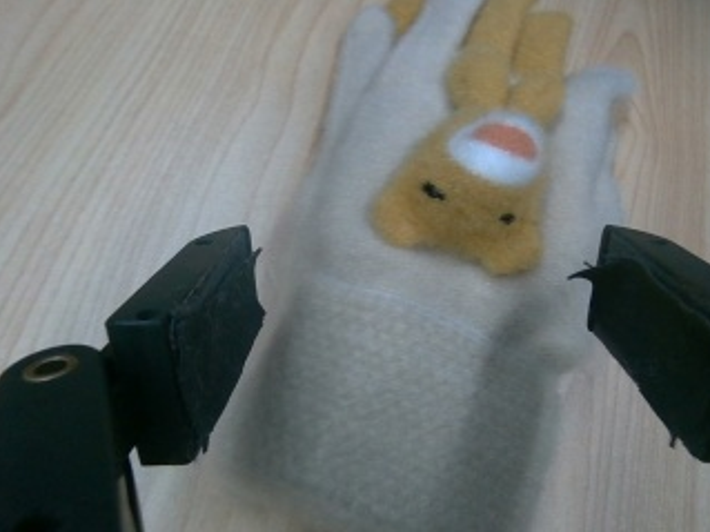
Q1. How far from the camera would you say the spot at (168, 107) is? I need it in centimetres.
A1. 17.9 cm

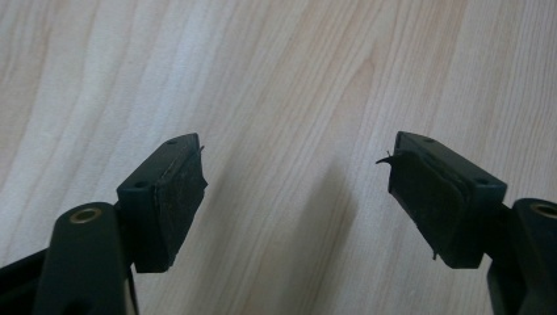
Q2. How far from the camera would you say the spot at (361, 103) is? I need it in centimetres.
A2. 13.2 cm

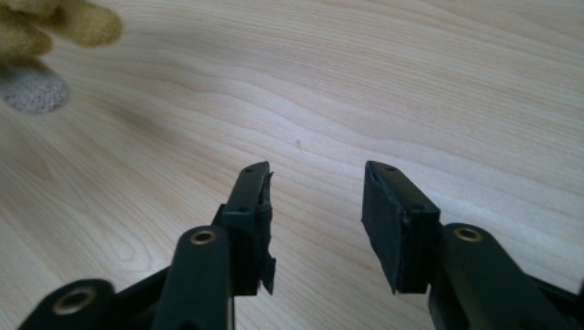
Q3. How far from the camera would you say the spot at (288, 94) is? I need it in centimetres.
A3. 19.7 cm

